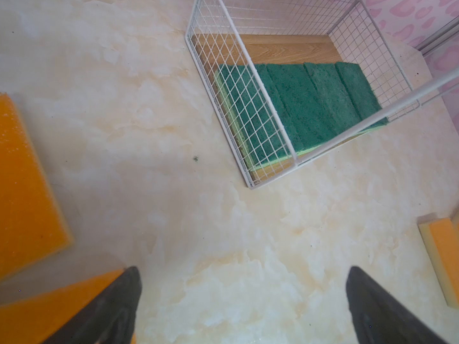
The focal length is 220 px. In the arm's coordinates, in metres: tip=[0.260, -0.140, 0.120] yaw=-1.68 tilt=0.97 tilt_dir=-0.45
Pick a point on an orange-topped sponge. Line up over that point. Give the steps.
Orange-topped sponge: at (5, 227)
Going straight down, the gripper lands at: (181, 271)
Gap right in the picture ~ -0.118 m
Gap up in the picture ~ 0.026 m
Picture right, in the arm's axes = (cos(yaw), sin(yaw)) = (cos(-1.68), sin(-1.68)) = (-0.109, -0.994)
Picture up, in the arm's axes = (-sin(yaw), cos(yaw)) = (0.994, -0.109)
Move = gap right * picture right + gap up * picture up = -0.118 * (-0.109, -0.994) + 0.026 * (0.994, -0.109) = (0.039, 0.114) m
Target = tip + move = (0.260, -0.140) + (0.039, 0.114) = (0.299, -0.026) m
Distance to move = sqrt(0.039**2 + 0.114**2) = 0.120 m
Lined up before moving (within 0.02 m)? 0.120 >= 0.02, so no
